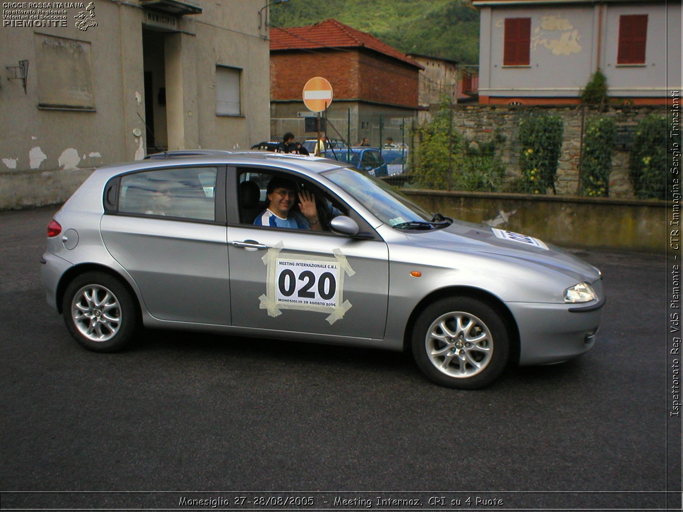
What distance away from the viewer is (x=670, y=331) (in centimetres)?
652

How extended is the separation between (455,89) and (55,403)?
2313 inches

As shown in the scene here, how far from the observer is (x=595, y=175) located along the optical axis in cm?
1181

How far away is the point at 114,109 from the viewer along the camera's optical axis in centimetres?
1809

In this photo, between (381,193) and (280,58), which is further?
(280,58)

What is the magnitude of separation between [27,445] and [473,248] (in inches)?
126

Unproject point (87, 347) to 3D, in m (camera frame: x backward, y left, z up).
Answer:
(-5.55, 2.10, -0.76)

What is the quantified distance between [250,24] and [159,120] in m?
4.84

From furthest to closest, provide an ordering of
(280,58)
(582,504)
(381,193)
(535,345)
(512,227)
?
1. (280,58)
2. (512,227)
3. (381,193)
4. (535,345)
5. (582,504)

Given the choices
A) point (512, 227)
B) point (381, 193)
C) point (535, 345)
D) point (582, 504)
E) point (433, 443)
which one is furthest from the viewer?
point (512, 227)

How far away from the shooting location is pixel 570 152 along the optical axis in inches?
481

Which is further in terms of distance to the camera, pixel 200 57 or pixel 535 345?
pixel 200 57

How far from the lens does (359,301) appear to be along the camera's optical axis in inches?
194

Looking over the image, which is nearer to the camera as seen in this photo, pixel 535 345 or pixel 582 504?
pixel 582 504

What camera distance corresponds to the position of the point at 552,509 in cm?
328

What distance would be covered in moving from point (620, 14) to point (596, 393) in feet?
93.9

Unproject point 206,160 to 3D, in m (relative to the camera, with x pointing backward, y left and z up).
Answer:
(-5.46, 1.10, 0.78)

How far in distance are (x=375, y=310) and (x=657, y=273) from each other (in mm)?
6331

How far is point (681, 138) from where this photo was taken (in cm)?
1134

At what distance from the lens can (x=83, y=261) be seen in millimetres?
5457

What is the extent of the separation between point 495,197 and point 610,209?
77.3 inches

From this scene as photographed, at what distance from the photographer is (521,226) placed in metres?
12.1

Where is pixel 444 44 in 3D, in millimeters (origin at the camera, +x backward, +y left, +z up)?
(-73750, -11300, 23281)
